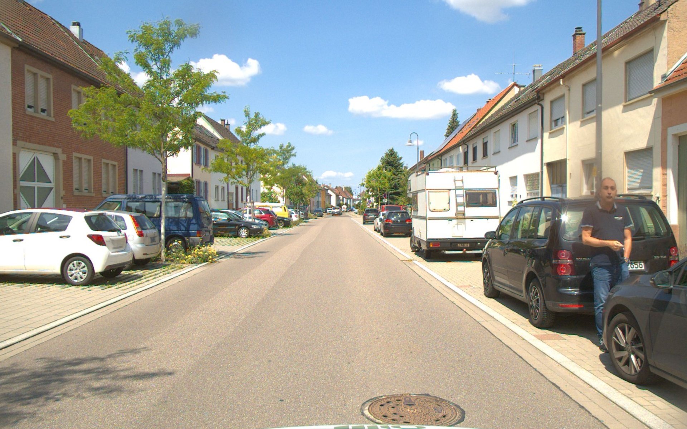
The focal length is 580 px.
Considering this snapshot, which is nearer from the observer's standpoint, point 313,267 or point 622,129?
point 313,267

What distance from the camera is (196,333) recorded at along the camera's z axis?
7.31 meters

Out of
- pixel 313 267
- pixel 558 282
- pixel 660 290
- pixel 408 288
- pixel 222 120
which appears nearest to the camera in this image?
pixel 660 290

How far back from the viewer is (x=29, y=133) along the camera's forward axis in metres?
22.2

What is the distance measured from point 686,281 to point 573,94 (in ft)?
68.3

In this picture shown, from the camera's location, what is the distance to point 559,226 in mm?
7082

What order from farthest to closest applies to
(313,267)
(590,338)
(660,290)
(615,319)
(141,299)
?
(313,267), (141,299), (590,338), (615,319), (660,290)

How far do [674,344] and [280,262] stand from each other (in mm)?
13422

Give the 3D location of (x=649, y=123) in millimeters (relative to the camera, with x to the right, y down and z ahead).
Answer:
(9159, -2547, 17634)

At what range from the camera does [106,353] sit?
6.32 m

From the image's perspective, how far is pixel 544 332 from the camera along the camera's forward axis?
7.24 m

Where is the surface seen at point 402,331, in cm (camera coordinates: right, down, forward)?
(68, 147, 736)

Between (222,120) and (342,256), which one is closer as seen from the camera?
(342,256)

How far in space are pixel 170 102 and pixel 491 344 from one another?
44.2ft

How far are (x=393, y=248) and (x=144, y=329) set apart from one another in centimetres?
1616

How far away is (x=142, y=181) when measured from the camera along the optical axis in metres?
35.3

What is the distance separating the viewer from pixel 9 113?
20771 mm

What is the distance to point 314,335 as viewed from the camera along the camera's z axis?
710 centimetres

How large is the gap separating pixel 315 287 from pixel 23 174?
16.0m

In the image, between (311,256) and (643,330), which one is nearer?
(643,330)

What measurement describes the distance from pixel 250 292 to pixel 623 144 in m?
14.3

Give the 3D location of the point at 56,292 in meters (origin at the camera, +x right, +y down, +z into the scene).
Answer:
(-5.59, 1.48, 11.04)

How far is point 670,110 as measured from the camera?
54.1 ft
